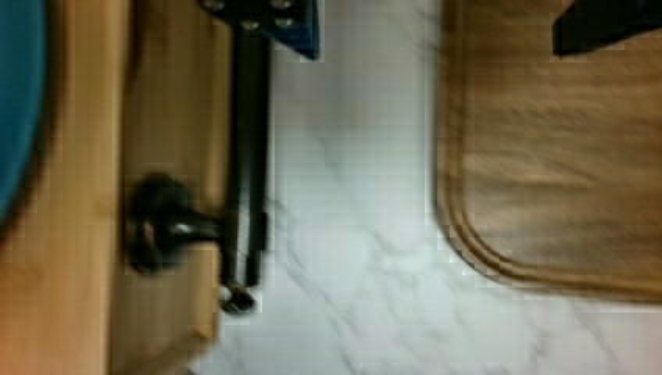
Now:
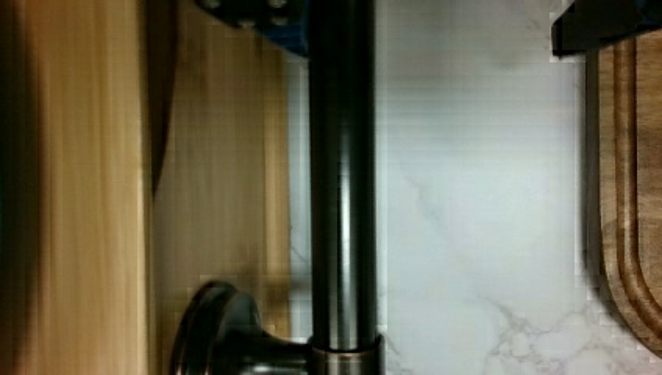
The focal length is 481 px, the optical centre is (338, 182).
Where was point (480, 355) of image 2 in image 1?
[357, 269]
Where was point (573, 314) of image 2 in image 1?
[424, 243]
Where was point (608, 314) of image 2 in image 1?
[444, 240]
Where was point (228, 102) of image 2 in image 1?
[185, 61]
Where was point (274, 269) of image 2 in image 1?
[211, 190]
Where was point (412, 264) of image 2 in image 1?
[315, 201]
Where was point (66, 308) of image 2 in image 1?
[66, 152]
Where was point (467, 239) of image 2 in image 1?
[354, 184]
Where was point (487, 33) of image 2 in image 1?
[378, 39]
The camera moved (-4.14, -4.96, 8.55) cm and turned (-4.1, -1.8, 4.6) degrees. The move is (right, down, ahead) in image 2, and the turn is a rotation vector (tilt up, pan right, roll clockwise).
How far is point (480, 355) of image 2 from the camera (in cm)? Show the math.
Same point in image 1: (357, 269)
Lens distortion: small
With the camera's turn undone = (357, 269) rotated by (4.1, 1.8, -4.6) degrees = (377, 232)
Shift in y = 232 - 355 = -123 px
Pixels from centre = 232 - 182 = 50 px
Depth = (focal length · move down - pixels from centre · move ahead) / shift = (481 · (-4.96) - 50 · 8.55) / (-123) = (-2385.76 - 427.5) / (-123) = -2813.26 / (-123) = 22.9 cm
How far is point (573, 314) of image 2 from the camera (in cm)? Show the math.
Same point in image 1: (424, 243)
Lens distortion: small
With the camera's turn undone = (424, 243) rotated by (4.1, 1.8, -4.6) degrees = (442, 201)
Shift in x = 442 - 573 = -131 px
Pixels from centre = 442 - 338 = 104 px
Depth = (focal length · move right - pixels from centre · move ahead) / shift = (481 · (-4.14) - 104 · 8.55) / (-131) = (-1991.34 - 889.2) / (-131) = -2880.54 / (-131) = 22.0 cm
